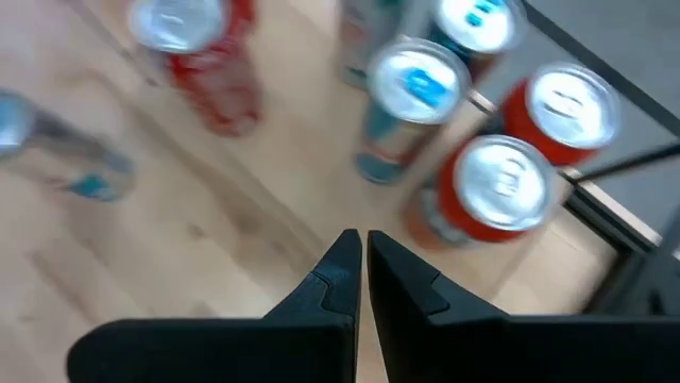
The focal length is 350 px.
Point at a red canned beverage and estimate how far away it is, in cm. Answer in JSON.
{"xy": [560, 111], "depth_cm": 20.0}
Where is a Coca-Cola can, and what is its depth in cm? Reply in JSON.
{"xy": [482, 201], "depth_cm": 18.6}
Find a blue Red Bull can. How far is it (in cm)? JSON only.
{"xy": [419, 78], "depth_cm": 18.9}
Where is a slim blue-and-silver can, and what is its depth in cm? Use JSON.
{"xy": [50, 152], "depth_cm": 24.5}
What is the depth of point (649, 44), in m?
1.410
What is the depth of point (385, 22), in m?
0.241
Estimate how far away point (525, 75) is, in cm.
136.2
